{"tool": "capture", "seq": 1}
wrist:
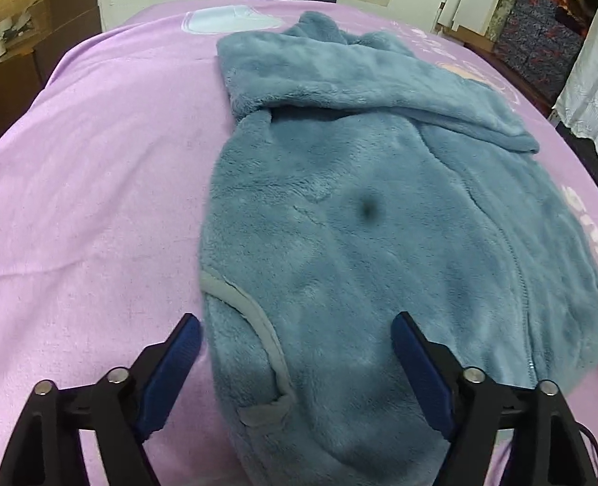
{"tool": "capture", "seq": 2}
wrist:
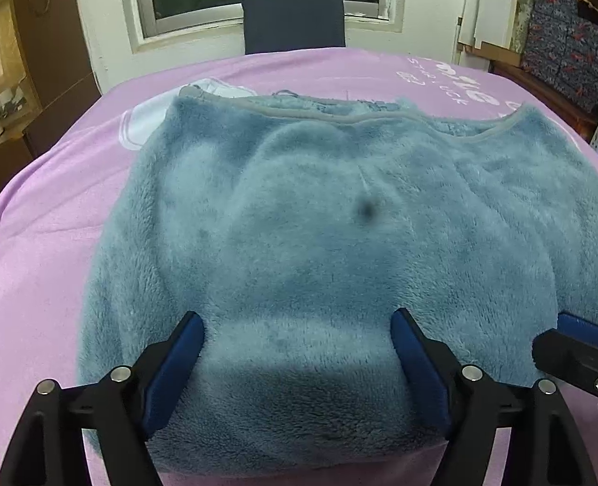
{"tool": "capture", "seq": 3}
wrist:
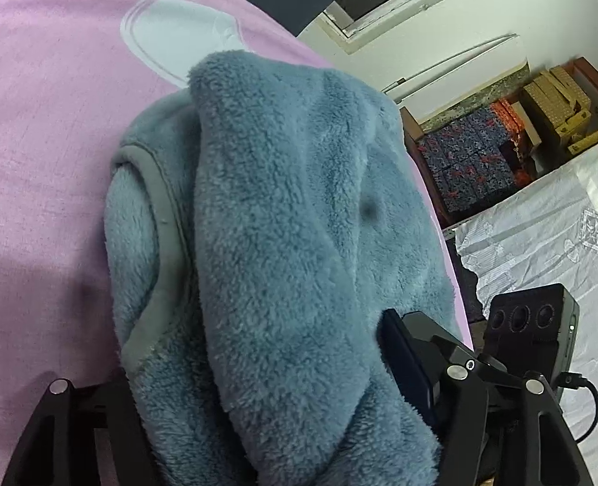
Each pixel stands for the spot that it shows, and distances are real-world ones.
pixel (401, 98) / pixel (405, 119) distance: 143mm
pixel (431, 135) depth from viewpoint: 1417mm
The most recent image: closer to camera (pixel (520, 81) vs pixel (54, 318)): Pixel (54, 318)
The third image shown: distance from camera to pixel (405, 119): 1343mm
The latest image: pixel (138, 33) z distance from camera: 137mm
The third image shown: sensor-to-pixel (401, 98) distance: 1230mm
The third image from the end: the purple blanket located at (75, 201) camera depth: 134mm
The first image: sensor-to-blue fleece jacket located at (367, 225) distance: 136mm
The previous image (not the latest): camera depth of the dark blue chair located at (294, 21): 850mm
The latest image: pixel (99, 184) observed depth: 99mm
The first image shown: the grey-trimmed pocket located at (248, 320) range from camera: 103mm
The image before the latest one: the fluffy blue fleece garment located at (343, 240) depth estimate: 123mm
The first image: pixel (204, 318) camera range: 109mm
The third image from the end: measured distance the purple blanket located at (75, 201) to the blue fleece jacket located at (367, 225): 167mm
